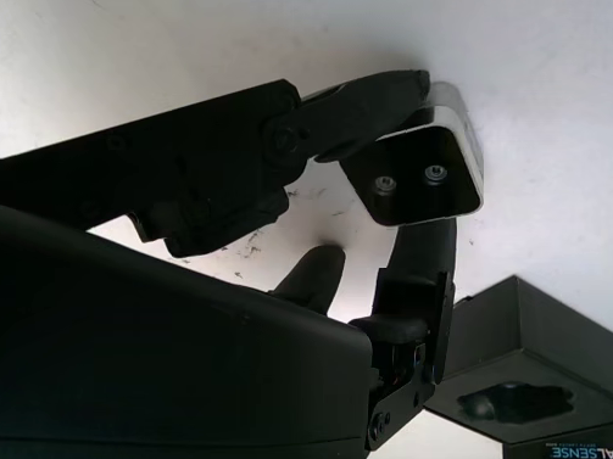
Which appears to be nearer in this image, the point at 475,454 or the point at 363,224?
the point at 363,224

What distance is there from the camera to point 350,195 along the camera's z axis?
0.20 metres

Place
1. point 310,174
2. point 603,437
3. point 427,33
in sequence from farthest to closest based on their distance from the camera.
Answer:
point 603,437, point 310,174, point 427,33

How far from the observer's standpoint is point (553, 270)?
207mm

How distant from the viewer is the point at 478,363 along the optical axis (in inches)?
8.23

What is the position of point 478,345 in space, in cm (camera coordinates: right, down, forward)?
(7.8, 5.2, 21.4)

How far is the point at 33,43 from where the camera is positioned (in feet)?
0.59

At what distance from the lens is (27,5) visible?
168 millimetres

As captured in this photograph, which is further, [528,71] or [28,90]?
[28,90]

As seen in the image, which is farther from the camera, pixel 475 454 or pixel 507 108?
pixel 475 454

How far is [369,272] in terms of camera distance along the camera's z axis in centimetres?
23.9

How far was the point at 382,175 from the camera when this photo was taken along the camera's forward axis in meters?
0.15

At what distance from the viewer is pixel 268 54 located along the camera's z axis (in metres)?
0.16

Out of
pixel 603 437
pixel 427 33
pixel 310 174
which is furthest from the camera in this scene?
pixel 603 437

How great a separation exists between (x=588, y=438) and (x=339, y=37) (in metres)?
0.32

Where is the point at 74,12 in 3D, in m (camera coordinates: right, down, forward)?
(-0.079, -0.075, 0.166)

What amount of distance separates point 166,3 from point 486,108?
11.0 centimetres

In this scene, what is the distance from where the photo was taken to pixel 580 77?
0.455ft

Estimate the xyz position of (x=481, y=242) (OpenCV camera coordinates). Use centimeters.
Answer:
(7.7, 0.6, 20.5)

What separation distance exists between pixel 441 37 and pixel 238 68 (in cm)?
7.0

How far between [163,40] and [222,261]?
0.13m

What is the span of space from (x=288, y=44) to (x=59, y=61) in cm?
9.2

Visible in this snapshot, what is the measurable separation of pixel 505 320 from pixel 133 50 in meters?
0.18
